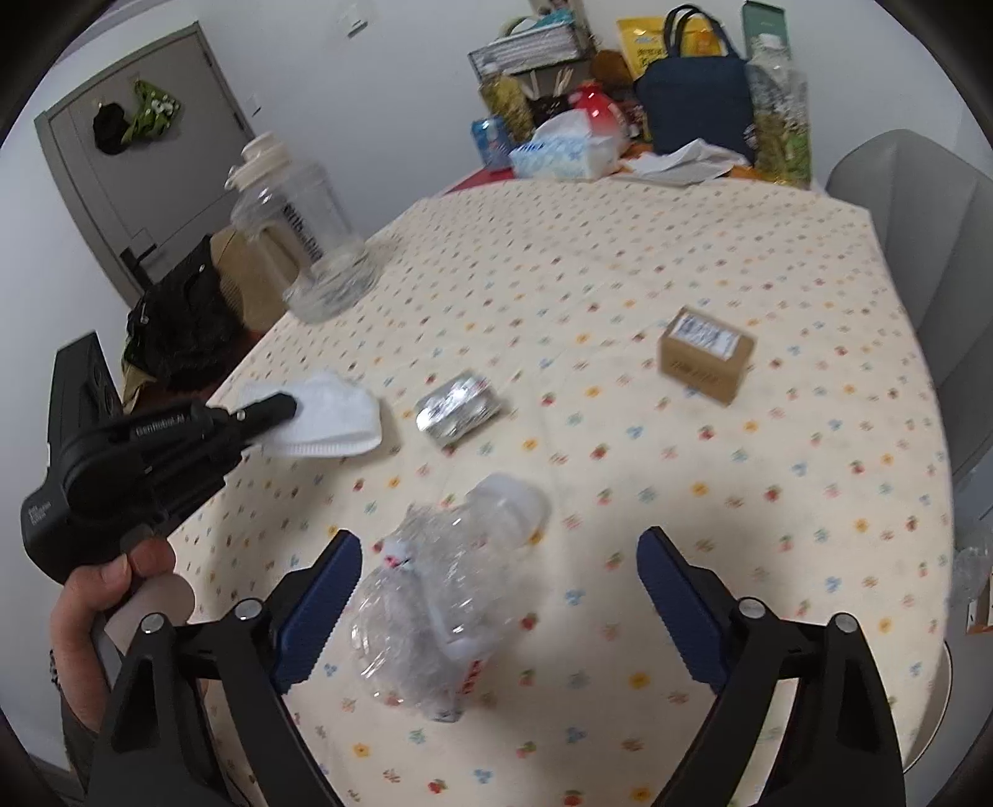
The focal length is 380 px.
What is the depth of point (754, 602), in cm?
6.6
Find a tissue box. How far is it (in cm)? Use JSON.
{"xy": [559, 153], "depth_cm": 41.2}
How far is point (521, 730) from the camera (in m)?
0.11
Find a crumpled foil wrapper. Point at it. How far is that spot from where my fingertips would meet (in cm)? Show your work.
Where the fingertips would meet: at (499, 531), depth ≈ 12.9 cm
Crumpled foil wrapper: at (460, 410), depth ≈ 19.5 cm
Ahead = object depth - fingertip depth = 19.5 - 12.9 = 6.6 cm
Right of the fingertips ≈ -2.0 cm
Down from the fingertips ≈ -4.4 cm
Total distance = √(ahead² + right² + down²) = √(6.6² + (-2.0)² + (-4.4)²) = 8.2 cm
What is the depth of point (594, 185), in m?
0.41
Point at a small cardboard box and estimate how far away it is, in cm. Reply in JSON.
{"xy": [705, 354], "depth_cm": 16.5}
